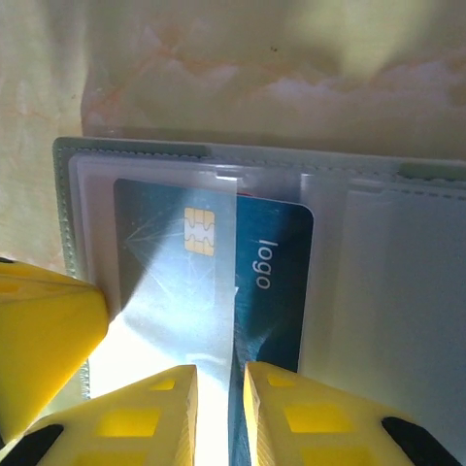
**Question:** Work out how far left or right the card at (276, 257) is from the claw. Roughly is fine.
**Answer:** Right by 1 cm.

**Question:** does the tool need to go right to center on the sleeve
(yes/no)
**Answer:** No.

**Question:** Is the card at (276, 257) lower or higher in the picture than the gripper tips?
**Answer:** Higher.

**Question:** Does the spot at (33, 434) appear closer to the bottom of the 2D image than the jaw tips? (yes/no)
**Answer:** Yes.

